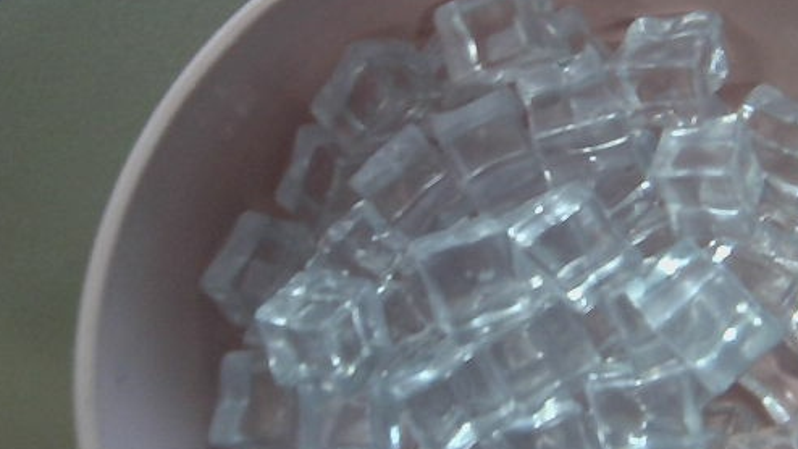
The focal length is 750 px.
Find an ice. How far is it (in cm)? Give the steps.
Location: (264, 249)
Opposite edges: (215, 302), (289, 221)
Apparent span = √((289 − 215)² + (302 − 221)²) = 110 px
True span ≈ 2.7 cm
Depth = focal length × true span ÷ apparent span = 750 × 2.7 ÷ 110 = 18.4 cm
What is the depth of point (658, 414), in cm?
19.0
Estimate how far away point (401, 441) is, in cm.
18.6
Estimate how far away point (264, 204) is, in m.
0.195
